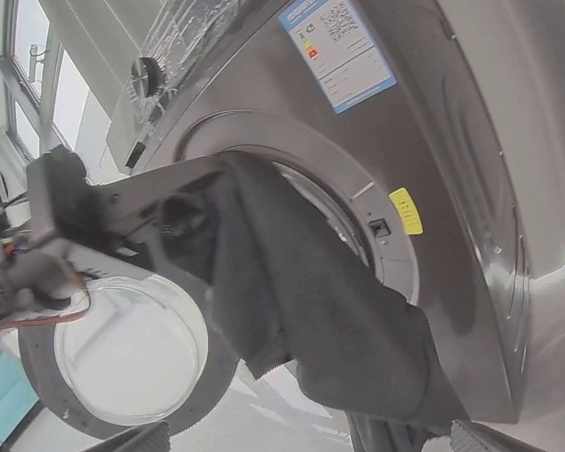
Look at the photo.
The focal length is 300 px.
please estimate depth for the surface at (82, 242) The depth is 13.3 cm.
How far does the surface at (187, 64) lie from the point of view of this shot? 34.9 cm from the camera.
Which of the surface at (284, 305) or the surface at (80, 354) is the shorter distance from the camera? The surface at (284, 305).
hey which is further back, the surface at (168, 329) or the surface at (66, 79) The farther one is the surface at (66, 79).
